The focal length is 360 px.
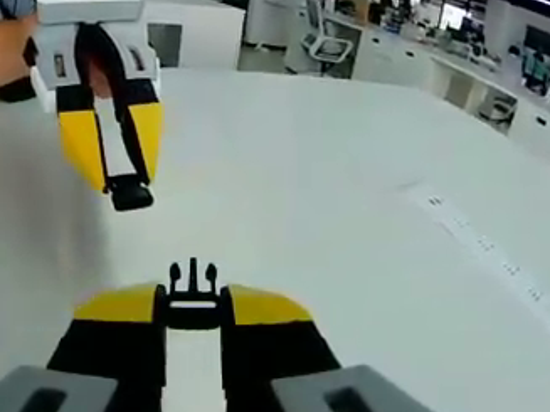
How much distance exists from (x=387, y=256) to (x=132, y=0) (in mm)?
282

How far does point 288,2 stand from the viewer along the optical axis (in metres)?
3.796

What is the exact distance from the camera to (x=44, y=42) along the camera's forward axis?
7.06 inches

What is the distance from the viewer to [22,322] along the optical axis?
16.3cm

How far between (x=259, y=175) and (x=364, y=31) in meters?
2.885

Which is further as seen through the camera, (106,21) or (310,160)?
(310,160)

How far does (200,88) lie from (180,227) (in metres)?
0.350

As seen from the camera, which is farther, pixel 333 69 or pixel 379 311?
pixel 333 69

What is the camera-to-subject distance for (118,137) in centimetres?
35.9

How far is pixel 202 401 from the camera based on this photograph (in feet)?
0.545

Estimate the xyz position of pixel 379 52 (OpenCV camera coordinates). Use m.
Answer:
(0.900, -1.181, 2.631)

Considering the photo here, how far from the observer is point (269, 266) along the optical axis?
0.262 m

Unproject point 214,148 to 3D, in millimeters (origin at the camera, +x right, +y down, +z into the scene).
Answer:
(-67, -64, 389)

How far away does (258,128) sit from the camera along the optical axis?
46.3cm

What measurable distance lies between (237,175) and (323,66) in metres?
3.154

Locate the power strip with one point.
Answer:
[498, 269]

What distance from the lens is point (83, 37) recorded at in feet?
0.640

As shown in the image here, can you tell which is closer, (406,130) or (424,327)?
(424,327)
